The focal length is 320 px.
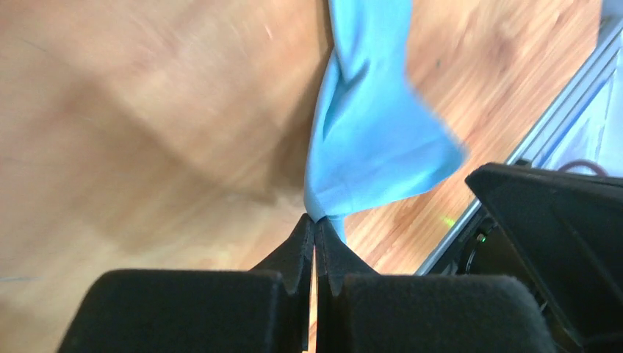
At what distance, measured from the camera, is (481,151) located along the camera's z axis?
26.8 centimetres

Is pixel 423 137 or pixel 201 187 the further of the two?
pixel 423 137

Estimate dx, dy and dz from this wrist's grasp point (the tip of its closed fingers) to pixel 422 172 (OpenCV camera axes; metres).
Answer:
(0.054, -0.022, 0.010)

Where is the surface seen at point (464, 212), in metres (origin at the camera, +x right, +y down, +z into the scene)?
(0.136, 0.030, 0.291)

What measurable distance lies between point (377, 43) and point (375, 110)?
0.03m

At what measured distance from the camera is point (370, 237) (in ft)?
0.71

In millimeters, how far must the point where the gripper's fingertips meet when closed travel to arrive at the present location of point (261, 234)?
31

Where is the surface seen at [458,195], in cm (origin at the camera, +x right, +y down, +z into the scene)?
(12.1, 1.3, 27.1)

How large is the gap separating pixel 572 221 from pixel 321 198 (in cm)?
10.1

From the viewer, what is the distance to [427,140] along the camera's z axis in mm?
169

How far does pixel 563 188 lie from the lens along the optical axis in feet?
0.41

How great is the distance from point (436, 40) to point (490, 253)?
200mm

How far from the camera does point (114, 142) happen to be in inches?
4.28

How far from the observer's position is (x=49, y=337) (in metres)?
0.12

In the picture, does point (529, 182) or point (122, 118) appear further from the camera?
point (529, 182)

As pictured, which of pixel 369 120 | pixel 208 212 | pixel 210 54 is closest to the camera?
pixel 210 54

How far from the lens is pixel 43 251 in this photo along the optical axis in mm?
108

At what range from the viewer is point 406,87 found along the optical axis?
176mm

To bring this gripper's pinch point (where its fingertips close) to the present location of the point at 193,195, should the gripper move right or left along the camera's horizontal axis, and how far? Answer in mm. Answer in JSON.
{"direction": "left", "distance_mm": 51}

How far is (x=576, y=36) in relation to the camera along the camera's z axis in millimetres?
297

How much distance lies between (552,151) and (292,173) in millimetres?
357

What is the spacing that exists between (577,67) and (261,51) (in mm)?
359

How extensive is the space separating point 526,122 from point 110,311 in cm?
35.4

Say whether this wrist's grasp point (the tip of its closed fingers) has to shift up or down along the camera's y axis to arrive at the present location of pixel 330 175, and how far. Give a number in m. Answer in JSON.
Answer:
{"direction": "up", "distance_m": 0.020}

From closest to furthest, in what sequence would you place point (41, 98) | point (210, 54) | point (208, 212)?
point (41, 98) → point (210, 54) → point (208, 212)

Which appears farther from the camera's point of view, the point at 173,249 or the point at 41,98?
the point at 173,249

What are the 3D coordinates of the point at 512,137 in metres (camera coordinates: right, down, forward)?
(0.183, -0.040, 0.294)
